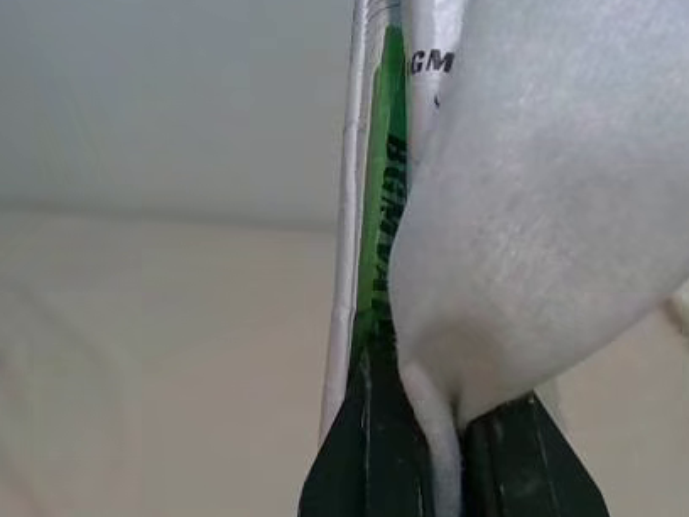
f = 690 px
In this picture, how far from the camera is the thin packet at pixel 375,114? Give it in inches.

around 4.4 in

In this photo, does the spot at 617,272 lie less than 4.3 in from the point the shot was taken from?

yes

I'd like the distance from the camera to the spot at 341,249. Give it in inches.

around 4.0 in

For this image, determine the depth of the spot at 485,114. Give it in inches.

around 2.7 in

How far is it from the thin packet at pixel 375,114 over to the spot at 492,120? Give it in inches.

around 1.8 in

